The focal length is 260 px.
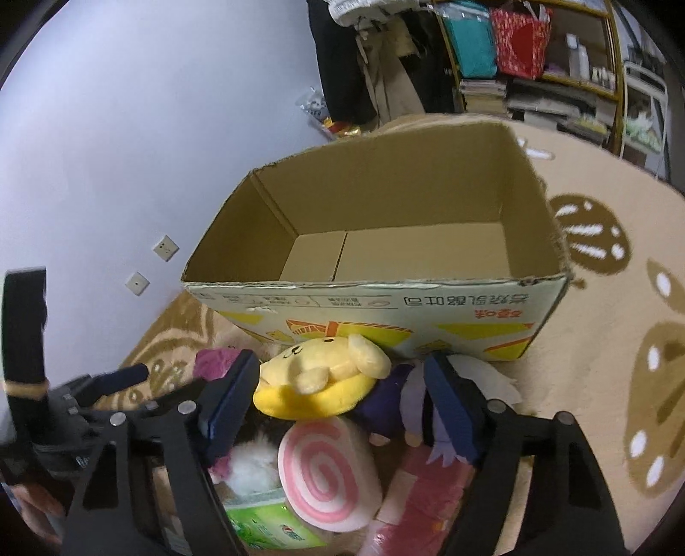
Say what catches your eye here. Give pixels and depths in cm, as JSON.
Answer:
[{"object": "yellow plush", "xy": [326, 381], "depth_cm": 12.8}]

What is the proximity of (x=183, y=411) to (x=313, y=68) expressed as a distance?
1.34 metres

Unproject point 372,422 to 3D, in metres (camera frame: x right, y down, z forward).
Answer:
(0.019, 0.086, 0.147)

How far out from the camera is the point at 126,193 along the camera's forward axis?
0.72 metres

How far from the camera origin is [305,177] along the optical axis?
0.786 ft

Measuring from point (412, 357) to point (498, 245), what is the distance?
0.13m

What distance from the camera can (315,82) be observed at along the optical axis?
0.96 meters

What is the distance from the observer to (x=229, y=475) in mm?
145

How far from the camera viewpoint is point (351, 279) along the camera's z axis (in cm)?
25.6

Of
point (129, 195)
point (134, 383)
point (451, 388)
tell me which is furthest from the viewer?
point (129, 195)

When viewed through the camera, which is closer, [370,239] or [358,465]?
[358,465]

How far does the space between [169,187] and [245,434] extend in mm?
1028

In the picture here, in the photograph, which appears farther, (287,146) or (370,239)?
(287,146)

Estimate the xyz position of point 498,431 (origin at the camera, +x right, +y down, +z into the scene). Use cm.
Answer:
(4.6, 4.3, 5.8)

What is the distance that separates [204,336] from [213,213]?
0.87 meters

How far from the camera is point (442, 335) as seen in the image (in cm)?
14.1

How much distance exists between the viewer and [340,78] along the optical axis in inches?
31.21

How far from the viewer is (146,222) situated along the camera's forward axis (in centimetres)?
82.4
